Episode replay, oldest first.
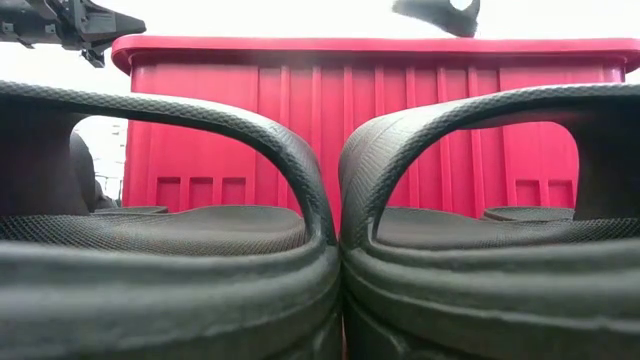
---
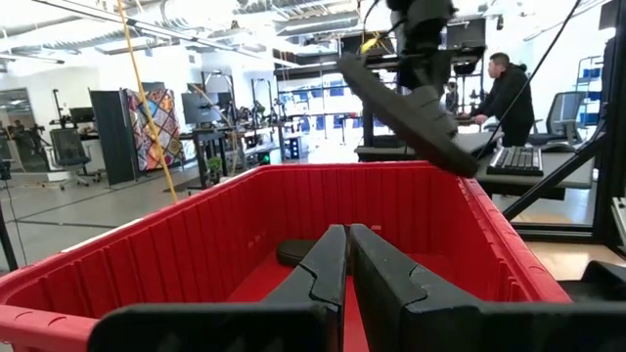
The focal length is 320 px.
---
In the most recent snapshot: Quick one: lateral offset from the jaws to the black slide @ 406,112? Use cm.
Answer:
11 centimeters to the right
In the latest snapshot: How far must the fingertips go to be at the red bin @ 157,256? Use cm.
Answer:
About 37 centimeters
